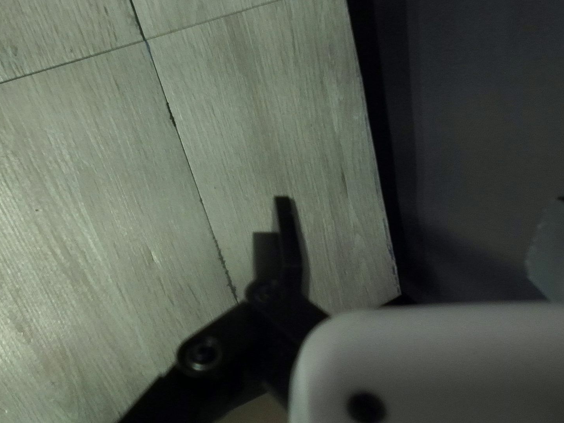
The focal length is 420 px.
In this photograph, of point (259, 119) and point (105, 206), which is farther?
point (259, 119)

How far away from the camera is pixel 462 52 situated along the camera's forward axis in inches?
13.68

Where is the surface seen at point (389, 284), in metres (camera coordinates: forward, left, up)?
(0.447, -0.110, -0.076)

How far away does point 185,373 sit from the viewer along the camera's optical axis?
3.70 inches

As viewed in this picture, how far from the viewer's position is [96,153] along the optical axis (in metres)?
0.302

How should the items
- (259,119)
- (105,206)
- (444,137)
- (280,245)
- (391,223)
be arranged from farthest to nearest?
(391,223) > (444,137) > (259,119) > (105,206) > (280,245)

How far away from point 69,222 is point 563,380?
0.314 metres

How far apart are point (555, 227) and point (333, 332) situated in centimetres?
10.7

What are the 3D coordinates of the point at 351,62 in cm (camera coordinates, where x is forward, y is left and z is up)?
(35.6, -5.7, 12.3)

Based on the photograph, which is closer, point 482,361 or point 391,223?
point 482,361

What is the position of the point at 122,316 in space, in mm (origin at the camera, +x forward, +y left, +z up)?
(348, 134, -89)

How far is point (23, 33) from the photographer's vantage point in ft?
0.866

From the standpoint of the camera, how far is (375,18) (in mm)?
354

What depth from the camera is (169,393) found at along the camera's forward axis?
0.298 feet

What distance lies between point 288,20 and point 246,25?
34mm

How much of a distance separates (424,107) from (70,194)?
1.026 feet

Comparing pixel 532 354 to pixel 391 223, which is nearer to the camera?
pixel 532 354

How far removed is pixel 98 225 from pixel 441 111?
30.6 centimetres

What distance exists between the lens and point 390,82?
1.238ft

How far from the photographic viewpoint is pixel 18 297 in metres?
0.311

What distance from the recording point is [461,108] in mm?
366

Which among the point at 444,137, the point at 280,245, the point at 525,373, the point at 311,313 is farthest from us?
the point at 444,137

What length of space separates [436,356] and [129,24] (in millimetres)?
292
